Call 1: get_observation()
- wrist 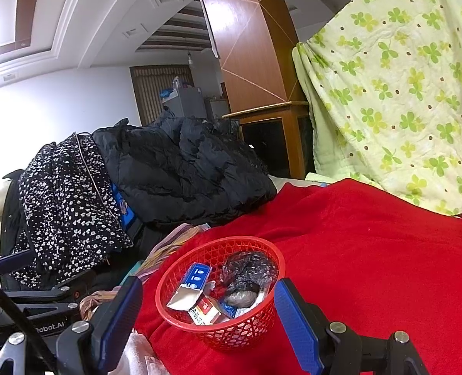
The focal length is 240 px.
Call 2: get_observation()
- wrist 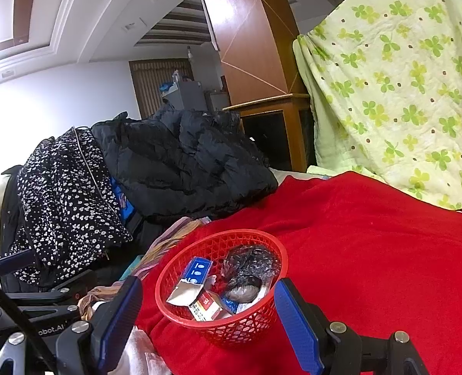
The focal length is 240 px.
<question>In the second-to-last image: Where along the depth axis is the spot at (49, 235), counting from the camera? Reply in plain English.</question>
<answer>The distance from the camera to the spot at (49, 235) comes out to 0.52 m.</answer>
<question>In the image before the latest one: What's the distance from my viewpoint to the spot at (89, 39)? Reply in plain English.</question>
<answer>In camera coordinates, the spot at (89, 39) has a depth of 2.78 m.</answer>
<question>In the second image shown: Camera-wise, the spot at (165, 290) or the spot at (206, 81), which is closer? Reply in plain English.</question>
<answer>Of the spot at (165, 290) and the spot at (206, 81), the lower depth value goes to the spot at (165, 290).</answer>
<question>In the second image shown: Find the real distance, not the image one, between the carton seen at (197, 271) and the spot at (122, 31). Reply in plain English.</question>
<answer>From the carton seen at (197, 271) to the spot at (122, 31) it is 4.17 m.</answer>
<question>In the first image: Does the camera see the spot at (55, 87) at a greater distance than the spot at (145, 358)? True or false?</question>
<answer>True.</answer>
